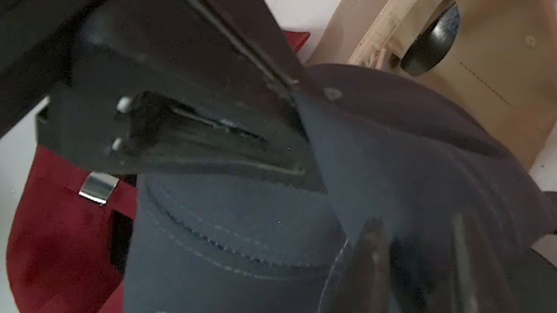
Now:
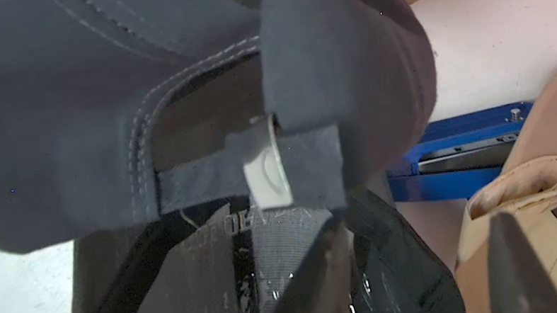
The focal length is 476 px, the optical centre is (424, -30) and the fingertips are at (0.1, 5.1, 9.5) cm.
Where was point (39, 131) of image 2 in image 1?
out of view
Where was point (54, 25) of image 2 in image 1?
[211, 278]
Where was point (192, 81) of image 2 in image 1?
[338, 290]
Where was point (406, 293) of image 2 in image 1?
out of view
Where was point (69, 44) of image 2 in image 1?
[225, 292]
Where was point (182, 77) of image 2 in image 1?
[330, 290]
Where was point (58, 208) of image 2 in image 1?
out of view
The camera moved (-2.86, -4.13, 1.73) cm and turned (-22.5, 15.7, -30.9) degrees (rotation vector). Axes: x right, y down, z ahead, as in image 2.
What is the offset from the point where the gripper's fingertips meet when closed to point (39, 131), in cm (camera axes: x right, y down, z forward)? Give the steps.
In image 1: out of view, so can't triangulate
Depth by eye ~ 15.2 cm
Right of the camera ~ -12.3 cm
Down from the camera ~ 4.8 cm
Offset = (right, down, depth) - fingertips = (-12.3, 4.8, 15.2) - (0.1, 5.1, 9.5) = (-12.4, -0.3, 5.7) cm
Would the fingertips close on that exact spot? no
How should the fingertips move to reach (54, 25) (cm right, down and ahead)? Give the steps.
In image 1: (211, 278)
Lens distortion: small, but non-square pixels can throw off triangulation
Depth by eye ~ 12.9 cm
Right of the camera = (x - centre x) * depth / focal length = (54 - 424) * 12.9 / 476 = -10.0 cm
Down from the camera = (y - centre y) * depth / focal length = (25 - (-30)) * 12.9 / 476 = 1.5 cm
Offset = (right, down, depth) - fingertips = (-10.0, 1.5, 12.9) - (0.1, 5.1, 9.5) = (-10.1, -3.6, 3.4) cm
Would the fingertips close on that exact spot? no
